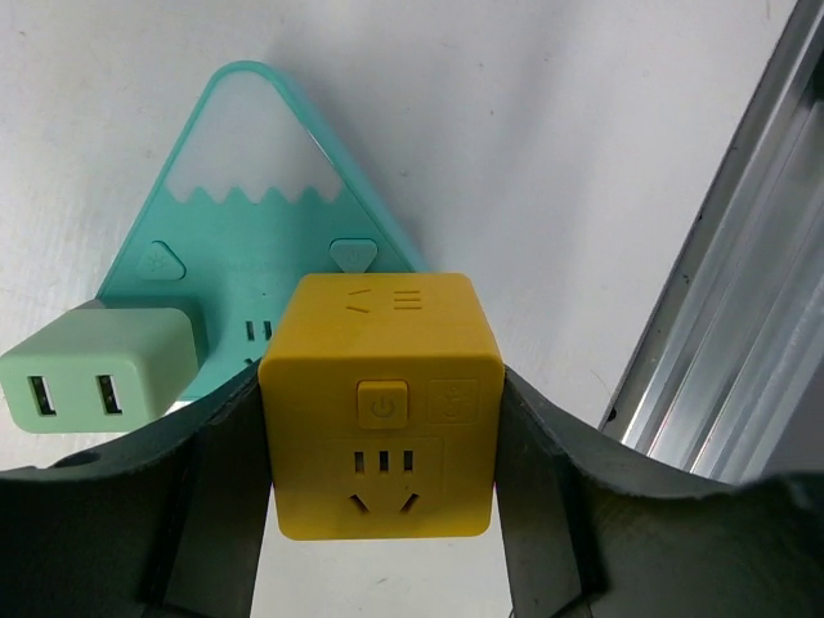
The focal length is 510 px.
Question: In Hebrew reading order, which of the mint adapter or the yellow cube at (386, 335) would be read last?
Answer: the mint adapter

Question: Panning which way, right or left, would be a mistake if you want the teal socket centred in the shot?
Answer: right

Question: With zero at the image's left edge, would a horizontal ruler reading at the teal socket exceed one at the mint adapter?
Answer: yes

